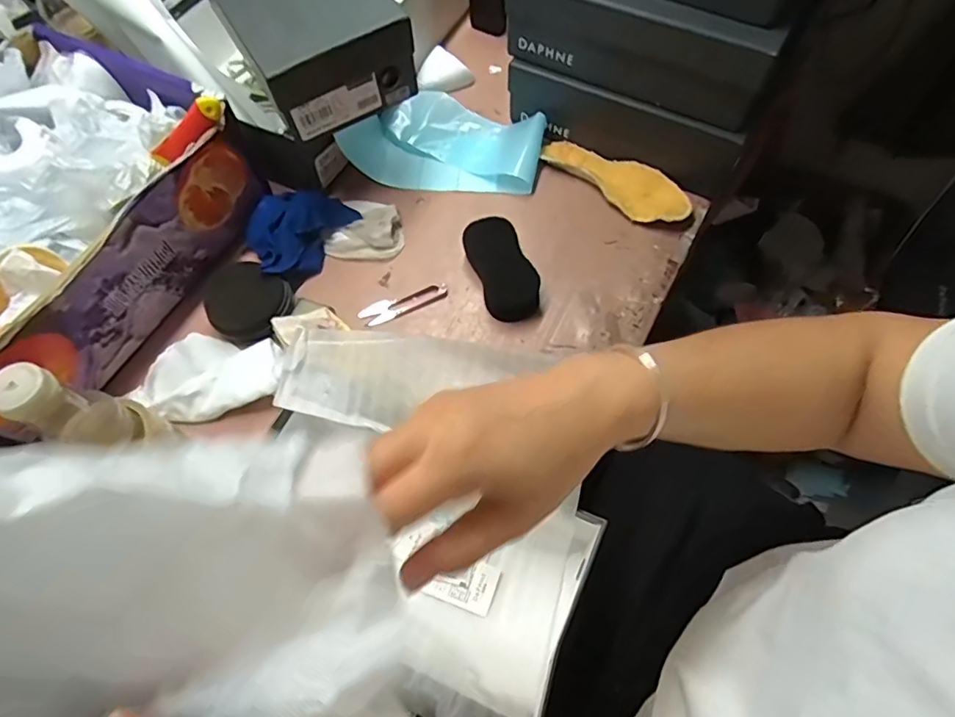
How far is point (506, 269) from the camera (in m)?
0.595
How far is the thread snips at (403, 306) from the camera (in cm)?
62.1
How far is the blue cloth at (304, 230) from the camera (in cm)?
64.5
